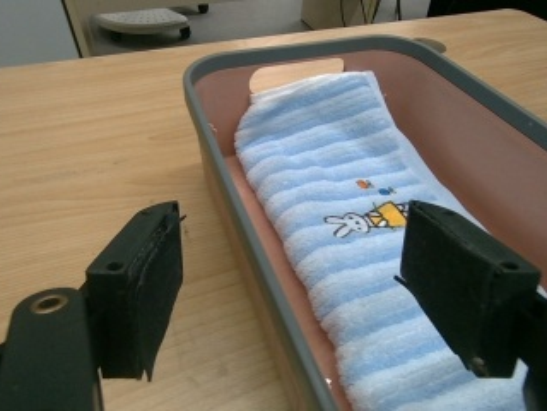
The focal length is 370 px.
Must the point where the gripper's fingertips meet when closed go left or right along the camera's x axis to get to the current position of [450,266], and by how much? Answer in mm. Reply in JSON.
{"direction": "right", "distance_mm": 35}

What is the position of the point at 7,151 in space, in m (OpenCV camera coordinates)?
(-0.231, -0.047, 0.309)

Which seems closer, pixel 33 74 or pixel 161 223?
pixel 161 223

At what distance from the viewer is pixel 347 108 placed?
0.974 ft

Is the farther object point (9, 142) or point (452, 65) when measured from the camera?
point (9, 142)

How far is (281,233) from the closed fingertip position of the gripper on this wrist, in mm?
130

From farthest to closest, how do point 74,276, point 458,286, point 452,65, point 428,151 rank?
point 428,151 → point 452,65 → point 74,276 → point 458,286

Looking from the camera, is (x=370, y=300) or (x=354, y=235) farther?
(x=354, y=235)

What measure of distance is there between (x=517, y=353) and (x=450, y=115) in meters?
0.244

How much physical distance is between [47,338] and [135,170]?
0.264m

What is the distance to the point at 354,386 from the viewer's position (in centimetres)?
17.8

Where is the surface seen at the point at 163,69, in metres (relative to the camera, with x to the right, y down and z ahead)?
(-0.129, -0.158, 0.426)

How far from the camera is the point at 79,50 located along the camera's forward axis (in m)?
1.233

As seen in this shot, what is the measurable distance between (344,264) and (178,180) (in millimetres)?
151

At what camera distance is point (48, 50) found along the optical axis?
1.179 metres

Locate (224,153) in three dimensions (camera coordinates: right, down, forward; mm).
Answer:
(-41, -44, 309)

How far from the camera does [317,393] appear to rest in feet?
0.374

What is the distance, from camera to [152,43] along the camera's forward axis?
5.734 feet

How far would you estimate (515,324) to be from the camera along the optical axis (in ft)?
0.239

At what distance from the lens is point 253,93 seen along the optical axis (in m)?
0.293

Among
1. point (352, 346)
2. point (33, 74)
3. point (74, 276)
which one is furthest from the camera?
point (33, 74)

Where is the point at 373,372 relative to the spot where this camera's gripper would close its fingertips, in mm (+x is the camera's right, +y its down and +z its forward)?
(44, 73, 68)

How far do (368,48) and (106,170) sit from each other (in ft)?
0.773

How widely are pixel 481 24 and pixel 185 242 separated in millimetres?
581

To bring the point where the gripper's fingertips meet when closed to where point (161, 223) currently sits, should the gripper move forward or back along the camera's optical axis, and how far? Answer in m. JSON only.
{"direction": "back", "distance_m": 0.028}

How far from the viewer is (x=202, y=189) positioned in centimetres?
29.2

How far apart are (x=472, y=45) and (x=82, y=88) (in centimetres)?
50.6
